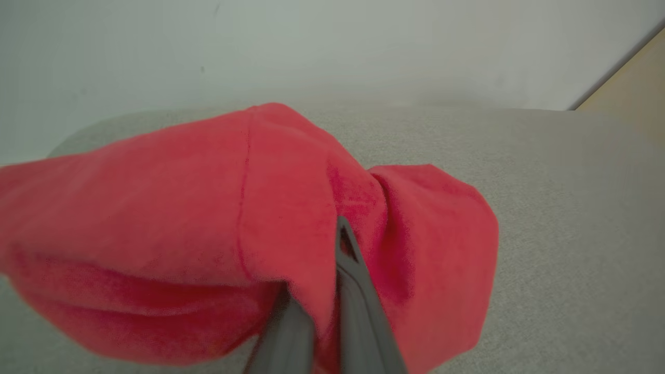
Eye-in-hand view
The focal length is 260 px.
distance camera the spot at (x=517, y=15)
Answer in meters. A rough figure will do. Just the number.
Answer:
0.42
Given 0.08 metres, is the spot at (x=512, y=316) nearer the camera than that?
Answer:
Nope.
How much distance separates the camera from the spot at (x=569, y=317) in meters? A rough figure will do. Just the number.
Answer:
0.15
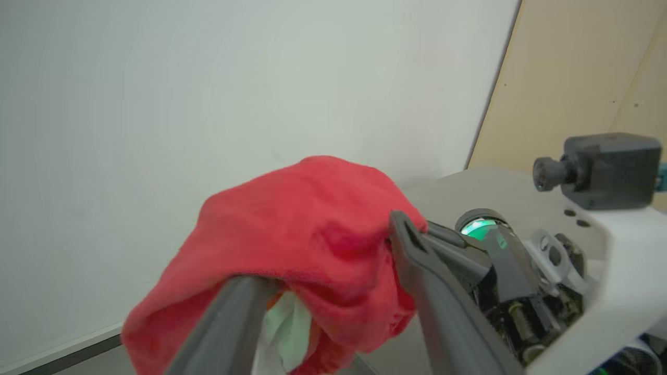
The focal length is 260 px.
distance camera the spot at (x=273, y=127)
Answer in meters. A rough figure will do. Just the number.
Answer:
0.67
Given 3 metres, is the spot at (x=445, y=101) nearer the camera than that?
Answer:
Yep.
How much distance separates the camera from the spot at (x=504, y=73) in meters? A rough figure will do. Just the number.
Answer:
1.33
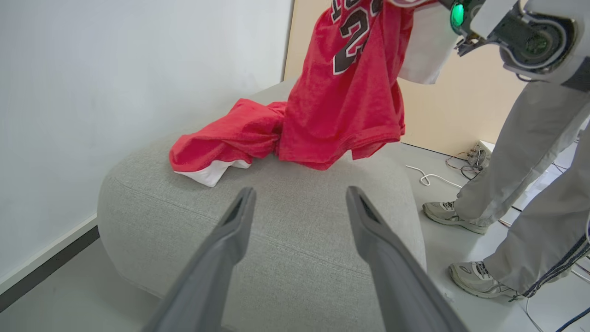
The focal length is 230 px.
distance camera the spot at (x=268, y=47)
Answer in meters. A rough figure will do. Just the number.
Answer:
1.22
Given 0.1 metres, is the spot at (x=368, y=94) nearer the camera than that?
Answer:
Nope.
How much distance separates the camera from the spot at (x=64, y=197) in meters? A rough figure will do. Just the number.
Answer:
0.49
